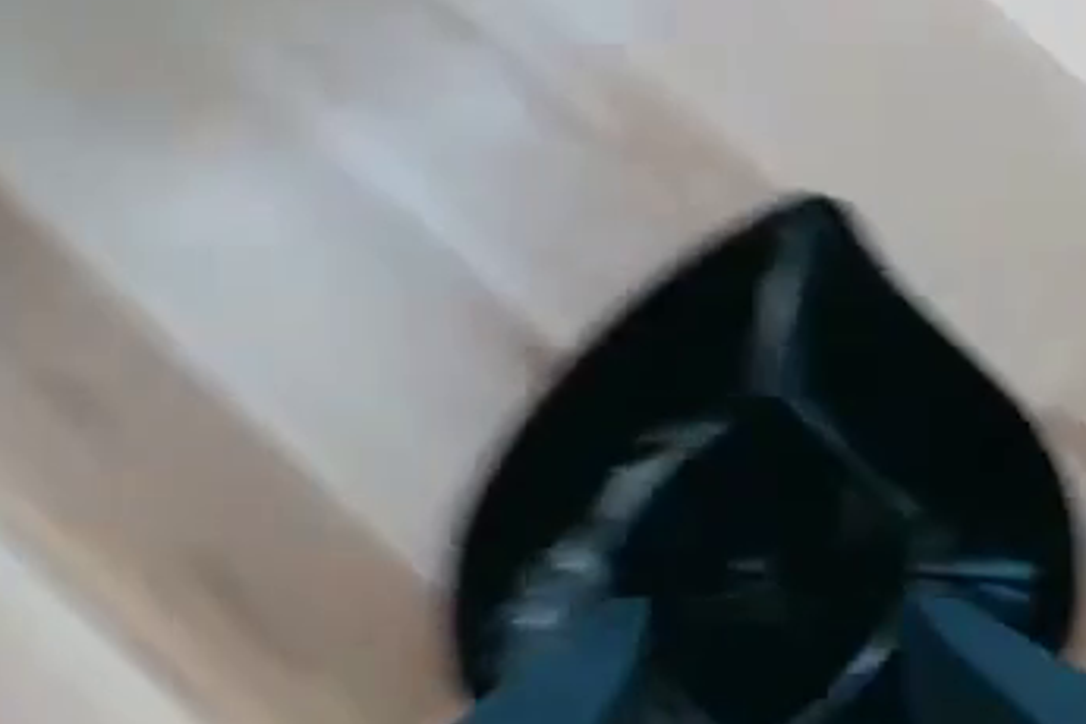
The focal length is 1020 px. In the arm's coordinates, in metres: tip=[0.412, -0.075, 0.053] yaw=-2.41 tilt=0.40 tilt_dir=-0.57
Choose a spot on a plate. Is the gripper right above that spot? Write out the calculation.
Plate: pixel (753, 524)
Where the gripper would land: (791, 613)
Gap right in the image ≈ -0.004 m
Gap up in the image ≈ 0.012 m
Image right, in the arm's axes = (cos(yaw), sin(yaw)) = (cos(-2.41), sin(-2.41)) = (-0.744, -0.668)
Image up, in the arm's axes = (-sin(yaw), cos(yaw)) = (0.668, -0.744)
Move = gap right × image right + gap up × image up = -0.004 × (-0.744, -0.668) + 0.012 × (0.668, -0.744) = (0.011, -0.006) m
New position = tip + move = (0.412, -0.075) + (0.011, -0.006) = (0.423, -0.081) m
Length of the move = √(0.011² + (-0.006)²) = 0.013 m
Lined up (within 0.02 m)? 0.013 < 0.02, so yes
